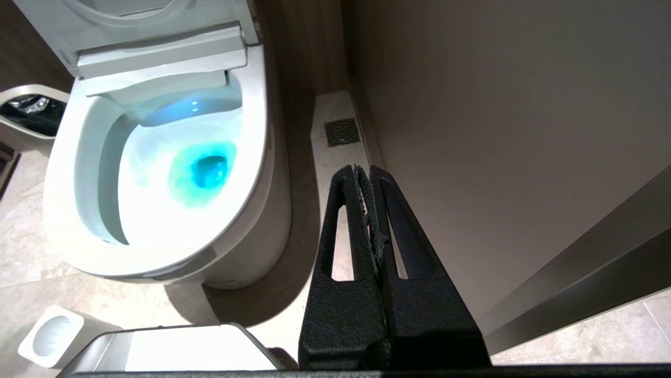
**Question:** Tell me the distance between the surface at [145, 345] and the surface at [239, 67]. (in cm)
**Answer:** Roughly 50.9 cm.

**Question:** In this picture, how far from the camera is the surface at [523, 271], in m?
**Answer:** Estimated at 0.226 m.

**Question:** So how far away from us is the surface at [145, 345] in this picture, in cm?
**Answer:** About 53.7 cm from the camera.

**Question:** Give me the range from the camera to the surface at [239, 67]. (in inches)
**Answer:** Approximately 25.4 in.

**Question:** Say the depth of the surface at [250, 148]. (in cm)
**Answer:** It's 55.5 cm away.

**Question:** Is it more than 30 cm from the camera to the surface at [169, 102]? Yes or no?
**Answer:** yes

